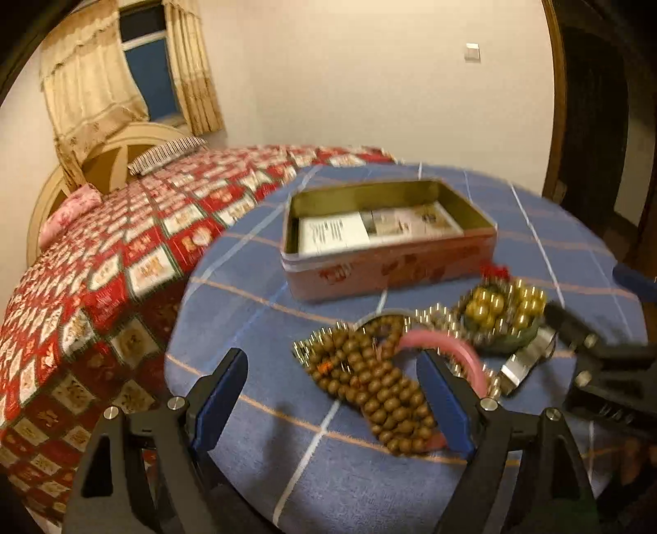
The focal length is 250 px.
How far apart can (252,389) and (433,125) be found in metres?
1.547

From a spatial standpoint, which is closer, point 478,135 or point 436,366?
point 436,366

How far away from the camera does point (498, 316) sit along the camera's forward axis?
0.489 ft

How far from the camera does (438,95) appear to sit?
3.319 ft

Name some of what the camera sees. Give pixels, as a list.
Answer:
- brown wooden bead string (376, 386)

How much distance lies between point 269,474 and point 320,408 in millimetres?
52

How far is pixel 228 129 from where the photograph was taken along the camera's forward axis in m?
1.979

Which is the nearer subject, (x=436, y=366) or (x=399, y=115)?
(x=436, y=366)

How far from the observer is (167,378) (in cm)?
16.0

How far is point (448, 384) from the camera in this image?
8.1 cm

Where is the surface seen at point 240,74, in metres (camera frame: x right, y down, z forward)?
(-0.886, -2.043, 1.729)

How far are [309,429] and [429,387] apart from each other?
0.075 metres

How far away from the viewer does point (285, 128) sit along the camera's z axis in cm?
197.0

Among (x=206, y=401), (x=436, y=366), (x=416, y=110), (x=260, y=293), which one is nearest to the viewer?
(x=206, y=401)

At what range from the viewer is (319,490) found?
3.84 inches

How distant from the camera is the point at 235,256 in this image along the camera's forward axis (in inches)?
11.09

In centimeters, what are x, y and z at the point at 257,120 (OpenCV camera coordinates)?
(-76.1, -167.1, 213.7)

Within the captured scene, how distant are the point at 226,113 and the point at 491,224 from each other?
2.570 m
